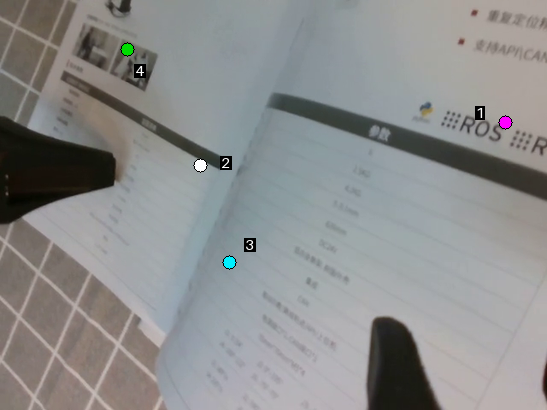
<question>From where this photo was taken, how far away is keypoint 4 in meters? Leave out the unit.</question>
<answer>0.358</answer>
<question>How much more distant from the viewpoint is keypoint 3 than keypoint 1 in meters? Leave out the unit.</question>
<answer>0.071</answer>
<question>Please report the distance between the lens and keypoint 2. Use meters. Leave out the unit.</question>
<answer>0.322</answer>
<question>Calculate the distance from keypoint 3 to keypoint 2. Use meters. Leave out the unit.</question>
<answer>0.074</answer>
